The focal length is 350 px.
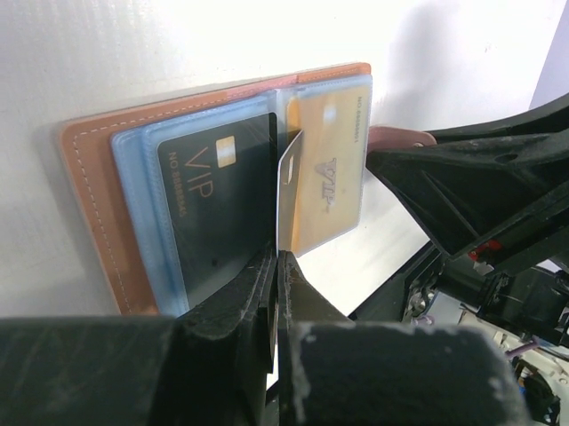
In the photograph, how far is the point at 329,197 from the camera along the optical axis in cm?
19.0

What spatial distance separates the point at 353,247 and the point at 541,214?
126mm

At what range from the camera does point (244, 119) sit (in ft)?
0.433

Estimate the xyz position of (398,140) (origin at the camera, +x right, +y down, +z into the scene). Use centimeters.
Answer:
(6.3, -4.4, 21.4)

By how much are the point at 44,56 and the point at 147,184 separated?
1.70 inches

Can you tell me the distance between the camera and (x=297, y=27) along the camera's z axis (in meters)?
0.144

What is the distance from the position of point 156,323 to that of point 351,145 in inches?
6.61

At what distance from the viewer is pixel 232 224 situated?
0.483 feet

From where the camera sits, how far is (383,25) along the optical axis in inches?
7.32

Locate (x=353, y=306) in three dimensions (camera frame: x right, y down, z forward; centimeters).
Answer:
(5.1, 8.3, 30.4)

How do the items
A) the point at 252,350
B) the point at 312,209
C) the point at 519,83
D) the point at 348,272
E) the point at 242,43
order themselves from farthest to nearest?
the point at 519,83
the point at 348,272
the point at 312,209
the point at 242,43
the point at 252,350

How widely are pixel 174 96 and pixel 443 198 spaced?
0.499ft

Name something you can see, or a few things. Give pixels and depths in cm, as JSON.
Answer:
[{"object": "grey-white card", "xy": [289, 191], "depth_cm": 15.8}, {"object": "gold card", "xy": [331, 177], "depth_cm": 18.5}, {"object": "black VIP card", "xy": [219, 209], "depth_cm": 13.8}]

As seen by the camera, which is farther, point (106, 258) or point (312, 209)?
point (312, 209)

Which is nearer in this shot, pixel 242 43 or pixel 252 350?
pixel 252 350

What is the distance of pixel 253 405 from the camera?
7.5 cm

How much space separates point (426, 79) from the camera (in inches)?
9.62

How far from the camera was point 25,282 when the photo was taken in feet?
0.339
